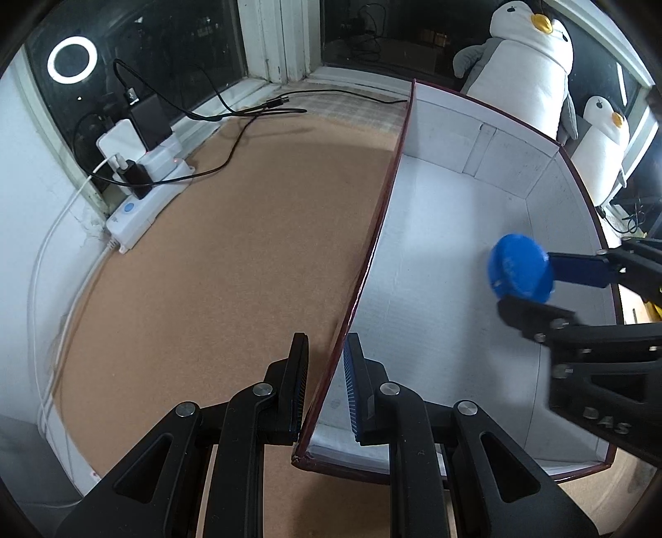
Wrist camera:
Locate the brown desk and estimate the distance from the camera (cm). Answer: (232, 248), 21.7 cm
depth from camera for the point at (370, 338) Answer: 17.8 cm
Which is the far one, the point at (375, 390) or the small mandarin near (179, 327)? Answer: no small mandarin visible
